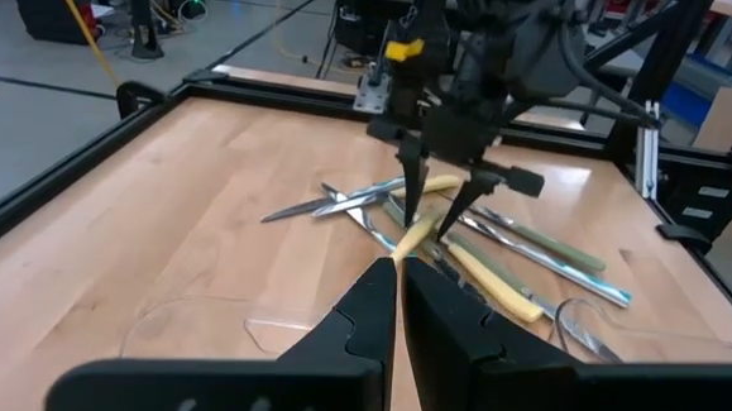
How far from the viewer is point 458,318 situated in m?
0.072

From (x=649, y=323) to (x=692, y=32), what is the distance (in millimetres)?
450

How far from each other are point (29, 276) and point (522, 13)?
46.8cm

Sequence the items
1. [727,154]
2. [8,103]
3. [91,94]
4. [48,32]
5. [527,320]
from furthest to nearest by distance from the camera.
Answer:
[48,32] → [91,94] → [8,103] → [727,154] → [527,320]

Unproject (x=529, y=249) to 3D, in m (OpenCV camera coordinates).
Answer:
(0.179, 0.049, 0.453)

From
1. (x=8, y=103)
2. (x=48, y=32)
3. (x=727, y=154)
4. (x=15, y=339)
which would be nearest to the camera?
(x=15, y=339)

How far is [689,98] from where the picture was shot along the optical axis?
7.754ft

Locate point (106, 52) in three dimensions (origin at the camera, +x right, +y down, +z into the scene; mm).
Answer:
(-2297, -1355, 3587)

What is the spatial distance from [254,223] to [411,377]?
23.3 centimetres

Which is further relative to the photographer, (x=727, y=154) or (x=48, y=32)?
(x=48, y=32)

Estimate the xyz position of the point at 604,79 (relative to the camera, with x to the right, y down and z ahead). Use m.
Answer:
(0.564, -0.298, 0.974)

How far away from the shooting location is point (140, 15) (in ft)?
12.138

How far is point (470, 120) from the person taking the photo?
359 millimetres

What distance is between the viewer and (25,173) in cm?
199.6

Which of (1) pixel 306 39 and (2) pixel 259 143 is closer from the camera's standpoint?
(2) pixel 259 143

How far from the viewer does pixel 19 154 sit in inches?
83.99

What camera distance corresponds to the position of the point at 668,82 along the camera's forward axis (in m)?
0.623

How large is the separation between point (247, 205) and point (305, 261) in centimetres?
11.4

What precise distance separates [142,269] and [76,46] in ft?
14.453

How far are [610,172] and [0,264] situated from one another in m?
0.785

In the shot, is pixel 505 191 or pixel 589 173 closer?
pixel 505 191

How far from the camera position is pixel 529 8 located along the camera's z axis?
1.082ft

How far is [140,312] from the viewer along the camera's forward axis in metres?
0.327
